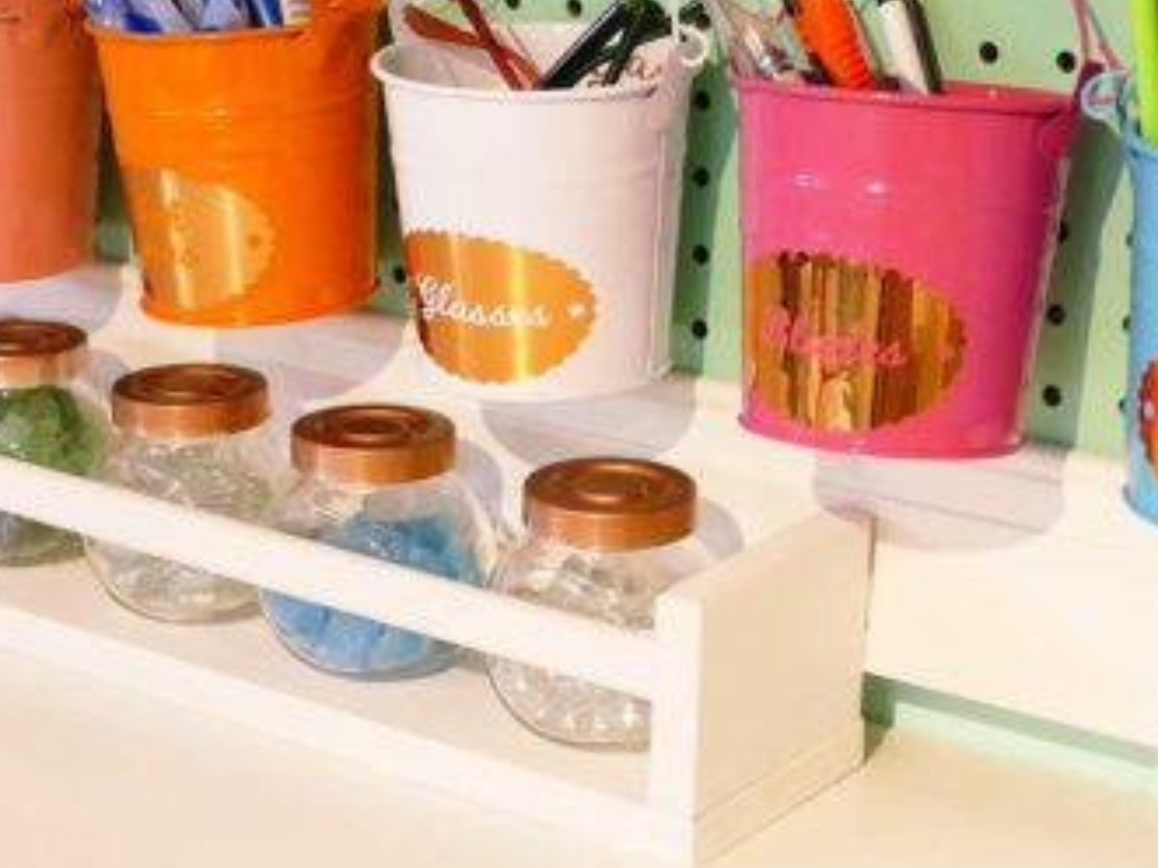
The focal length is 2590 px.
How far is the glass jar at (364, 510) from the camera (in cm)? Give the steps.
Edge pixels: (376, 402), (376, 680)
Real size ≈ 11.9 cm
Size in pixels = 680 - 402 = 278 px
Distance = focal length × real size / size in pixels = 2590 × 11.9 / 278 = 110.9 cm
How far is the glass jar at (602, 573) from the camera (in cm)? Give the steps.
Edge pixels: (633, 456), (545, 739)
Real size ≈ 12.2 cm
Size in pixels = √((633 - 545)² + (739 - 456)²) = 296 px
Distance = focal length × real size / size in pixels = 2590 × 12.2 / 296 = 106.7 cm
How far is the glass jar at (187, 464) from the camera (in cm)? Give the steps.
Edge pixels: (181, 361), (181, 624)
Real size ≈ 12.0 cm
Size in pixels = 624 - 361 = 263 px
Distance = focal length × real size / size in pixels = 2590 × 12.0 / 263 = 118.2 cm
